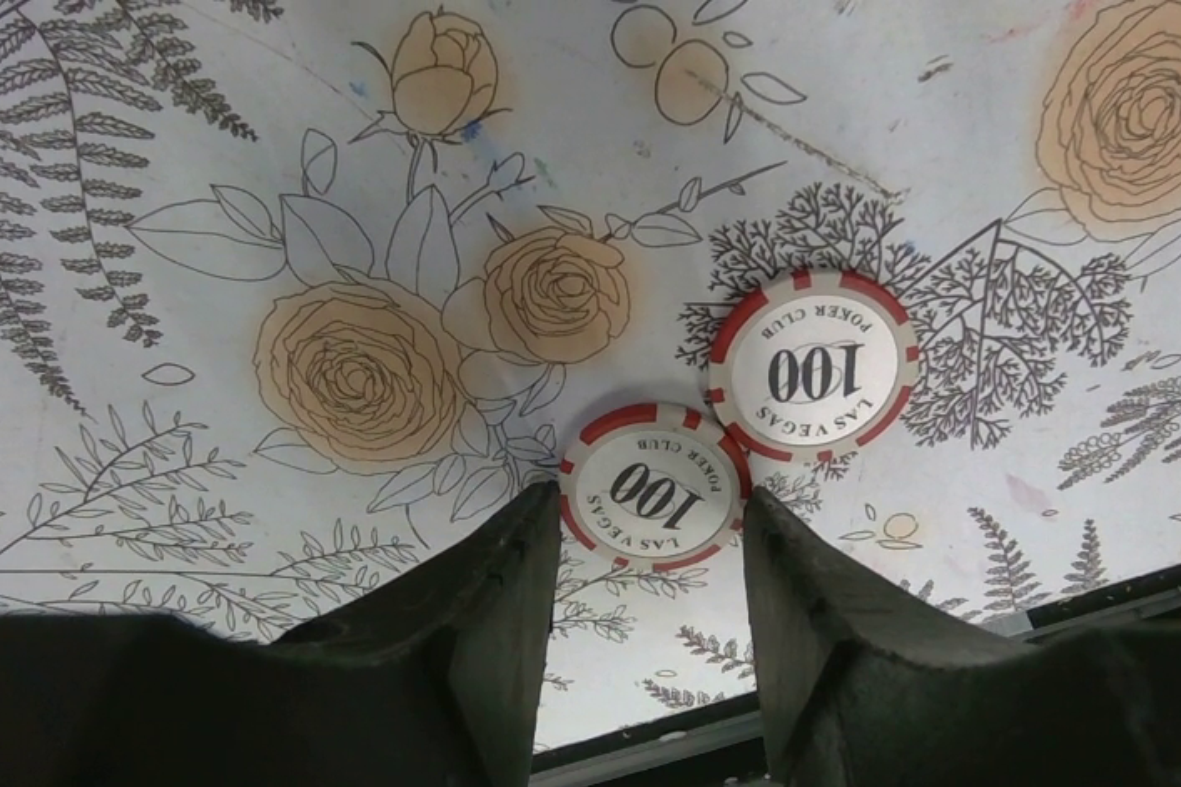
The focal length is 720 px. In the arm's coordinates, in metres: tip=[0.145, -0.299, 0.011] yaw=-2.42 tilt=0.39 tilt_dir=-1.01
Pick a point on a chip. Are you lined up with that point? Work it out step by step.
Chip: pixel (657, 485)
Spot straight below the gripper: (647, 499)
Error right in the image ~ 0.002 m
Error up in the image ~ 0.005 m
Image right, in the arm's axes = (cos(yaw), sin(yaw)) = (cos(-2.42), sin(-2.42)) = (-0.751, -0.661)
Image up, in the arm's axes = (-sin(yaw), cos(yaw)) = (0.661, -0.751)
Move = error right * image right + error up * image up = 0.002 * (-0.751, -0.661) + 0.005 * (0.661, -0.751) = (0.002, -0.005) m
New position = tip + move = (0.145, -0.299) + (0.002, -0.005) = (0.147, -0.304) m
Length of the move = sqrt(0.002**2 + (-0.005)**2) = 0.005 m
Lined up (within 0.02 m)? 0.005 < 0.02, so yes
